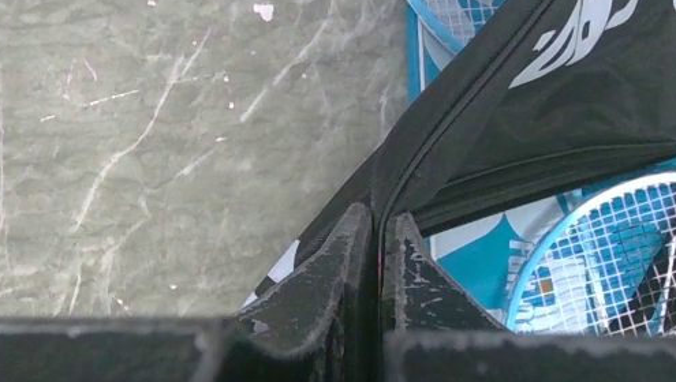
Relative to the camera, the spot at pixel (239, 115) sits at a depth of 0.347 meters.
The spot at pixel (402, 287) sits 0.092 meters from the camera.
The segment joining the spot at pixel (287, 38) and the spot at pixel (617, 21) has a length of 0.199 meters.
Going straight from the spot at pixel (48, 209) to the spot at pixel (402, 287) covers 0.282 meters.
